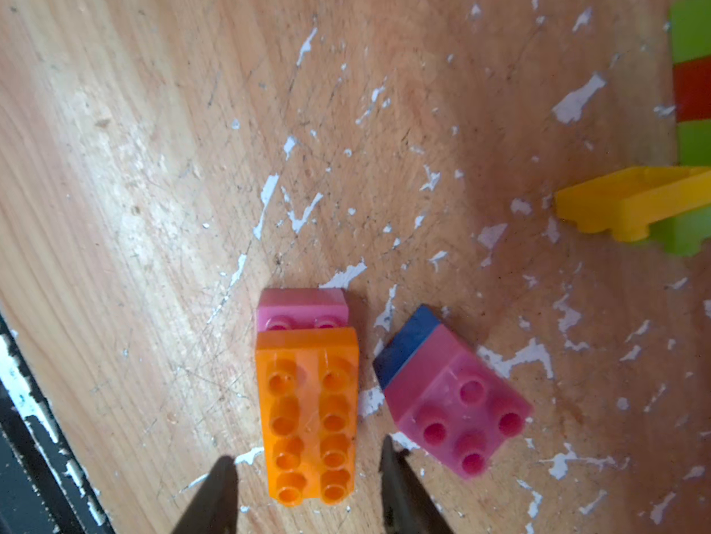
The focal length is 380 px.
If the end effector should aim straight at the blue brick at (421, 324), what in-plane move is needed? right: 4.0 cm, up: 0.5 cm
How far in front of the tool tip does the blue brick at (421, 324) sit along the gripper's axis, ignoring sideways offset? around 5.4 cm
how do i move the hand so it points straight at the orange brick at (308, 361), left/right and up/down left: 0.2 cm, up: 1.2 cm
Give the lateral move that would center the gripper on the pink brick at (459, 411). right: 4.5 cm
What is the depth gap between the gripper fingertips and the orange brick at (308, 361), along the approach direction only? around 2.6 cm
